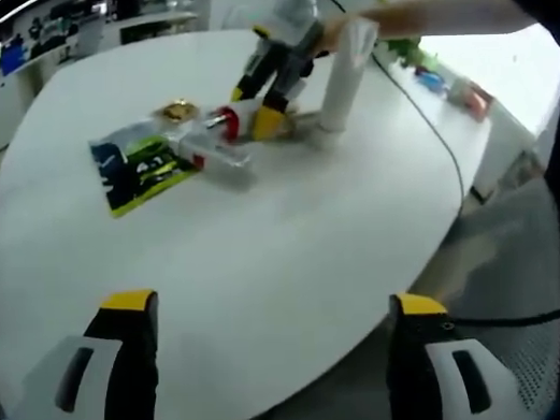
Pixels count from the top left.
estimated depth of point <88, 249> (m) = 0.163
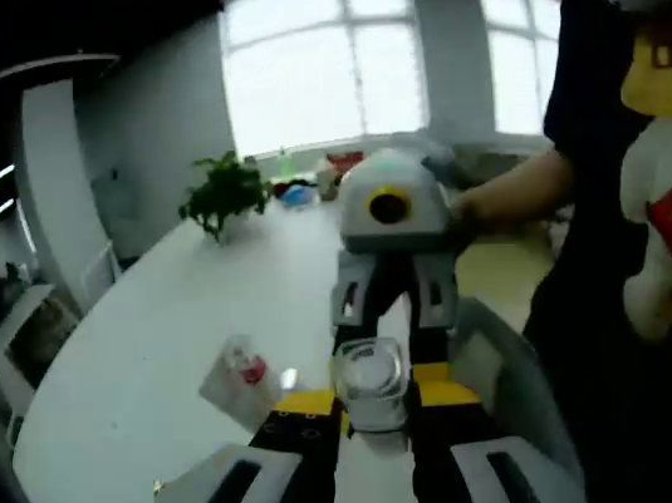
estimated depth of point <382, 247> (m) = 0.191
